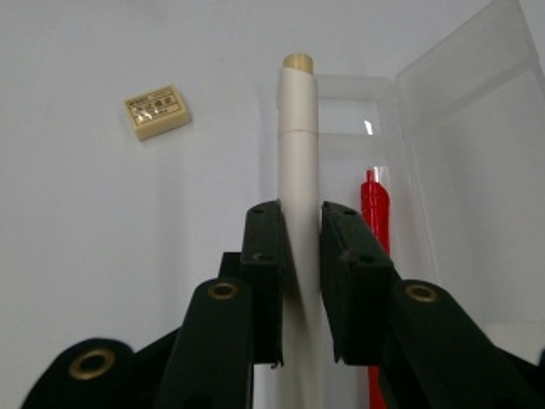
How much jaw opening does the cream eraser near <157, 109> require?
1: 3.1 cm
2: 1.1 cm
3: 1.9 cm
4: 5.2 cm
Answer: 1
Is the white stick near <300, 372> nearer to the camera than the cream eraser near <157, 109>, or the other way round?
1: the cream eraser
2: the white stick
Answer: 2
how far between the red pen near <373, 193> and the cream eraser near <157, 109>
1: 13.2 cm
2: 6.6 cm
3: 26.1 cm
Answer: 1
